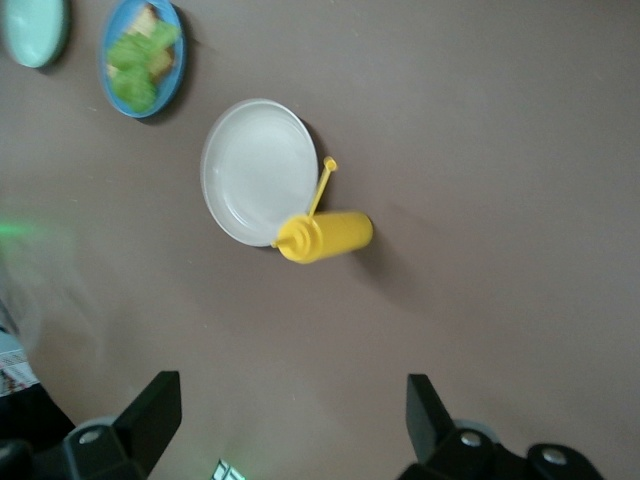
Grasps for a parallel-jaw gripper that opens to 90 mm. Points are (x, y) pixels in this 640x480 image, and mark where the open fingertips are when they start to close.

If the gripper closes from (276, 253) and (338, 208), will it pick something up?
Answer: Yes

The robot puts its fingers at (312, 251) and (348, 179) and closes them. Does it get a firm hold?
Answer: No

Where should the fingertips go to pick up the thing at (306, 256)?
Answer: [[306, 205], [315, 271]]

